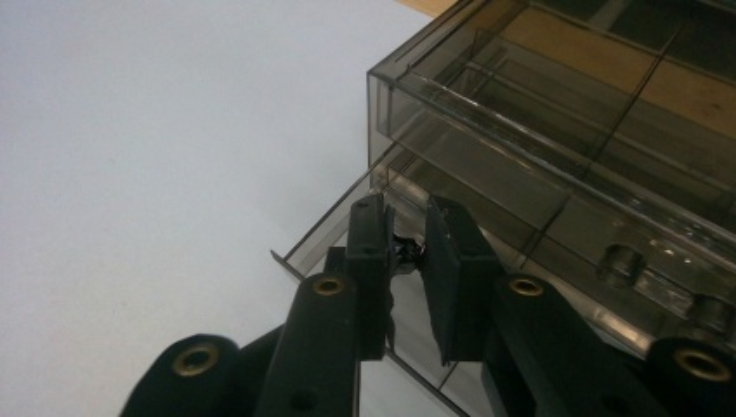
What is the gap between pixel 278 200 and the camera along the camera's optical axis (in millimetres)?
230

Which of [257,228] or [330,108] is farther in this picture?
[330,108]

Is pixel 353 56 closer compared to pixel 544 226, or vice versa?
pixel 544 226

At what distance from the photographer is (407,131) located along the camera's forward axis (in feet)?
0.497

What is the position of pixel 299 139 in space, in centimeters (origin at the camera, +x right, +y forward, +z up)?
(-4.5, 25.4, 4.7)

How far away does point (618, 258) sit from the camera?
11.5 centimetres

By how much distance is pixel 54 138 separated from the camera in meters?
0.258

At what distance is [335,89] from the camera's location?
27.8 cm

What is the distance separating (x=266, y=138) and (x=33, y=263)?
0.494 ft

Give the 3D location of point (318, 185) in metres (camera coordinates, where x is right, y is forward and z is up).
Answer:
(-0.030, 0.236, 0.015)

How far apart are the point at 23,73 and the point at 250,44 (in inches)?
6.89

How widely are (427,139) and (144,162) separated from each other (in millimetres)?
197

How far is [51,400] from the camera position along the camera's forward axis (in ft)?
0.581

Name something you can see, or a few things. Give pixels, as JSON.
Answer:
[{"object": "small dark knob", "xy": [408, 252]}]

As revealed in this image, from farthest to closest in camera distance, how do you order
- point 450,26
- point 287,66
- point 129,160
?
point 287,66, point 129,160, point 450,26

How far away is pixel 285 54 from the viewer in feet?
0.979

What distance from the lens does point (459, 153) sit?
13.9 cm

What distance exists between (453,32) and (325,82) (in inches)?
5.59
